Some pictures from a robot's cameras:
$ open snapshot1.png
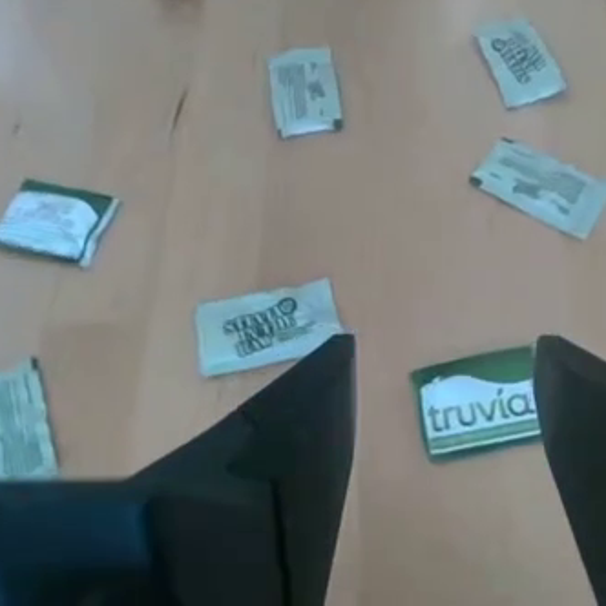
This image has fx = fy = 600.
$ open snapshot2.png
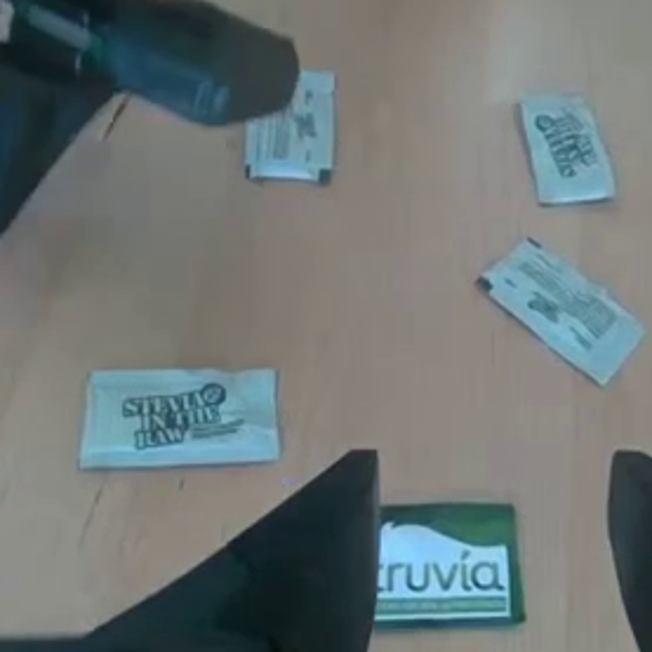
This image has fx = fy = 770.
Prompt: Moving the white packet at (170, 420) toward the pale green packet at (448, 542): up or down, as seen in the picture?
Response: down

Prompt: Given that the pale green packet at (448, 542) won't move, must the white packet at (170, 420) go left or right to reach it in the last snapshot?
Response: right

